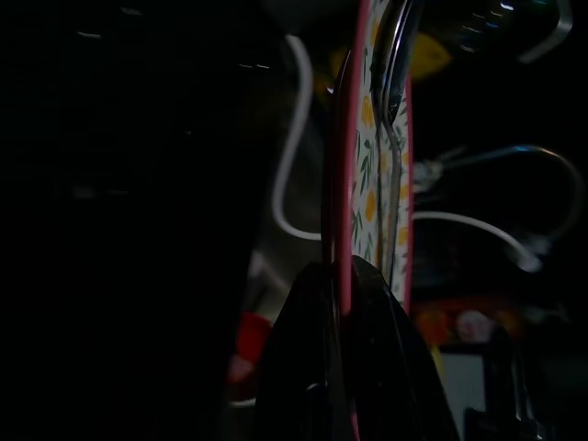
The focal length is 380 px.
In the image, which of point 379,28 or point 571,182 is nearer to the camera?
point 379,28

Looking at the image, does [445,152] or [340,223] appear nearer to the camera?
[340,223]

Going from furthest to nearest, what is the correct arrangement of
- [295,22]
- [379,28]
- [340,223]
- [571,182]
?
[571,182] > [295,22] > [379,28] > [340,223]

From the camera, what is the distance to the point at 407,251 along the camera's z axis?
242 millimetres

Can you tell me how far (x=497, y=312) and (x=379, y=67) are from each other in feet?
2.28

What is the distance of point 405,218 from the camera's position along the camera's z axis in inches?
9.14

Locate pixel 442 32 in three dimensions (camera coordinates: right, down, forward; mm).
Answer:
(166, -219, 429)

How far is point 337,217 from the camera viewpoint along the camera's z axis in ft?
0.29

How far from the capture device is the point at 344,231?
0.291 feet

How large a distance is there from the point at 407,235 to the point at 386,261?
0.143ft

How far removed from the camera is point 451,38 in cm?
43.6

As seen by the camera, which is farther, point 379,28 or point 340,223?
point 379,28

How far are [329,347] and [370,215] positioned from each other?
103mm

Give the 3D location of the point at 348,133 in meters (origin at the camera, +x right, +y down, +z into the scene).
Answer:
(0.012, -0.020, 0.086)

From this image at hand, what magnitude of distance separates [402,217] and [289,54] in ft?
0.80

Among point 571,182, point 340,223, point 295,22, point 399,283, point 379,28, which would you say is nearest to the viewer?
point 340,223

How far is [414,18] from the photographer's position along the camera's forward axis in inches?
5.90

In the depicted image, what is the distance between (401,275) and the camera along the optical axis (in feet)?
0.76

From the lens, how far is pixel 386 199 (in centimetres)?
19.2

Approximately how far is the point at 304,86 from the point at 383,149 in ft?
0.86

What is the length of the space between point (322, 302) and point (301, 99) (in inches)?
14.57

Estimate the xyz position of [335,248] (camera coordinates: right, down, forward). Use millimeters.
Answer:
(9, 7, 90)

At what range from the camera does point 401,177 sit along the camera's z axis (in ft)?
0.70
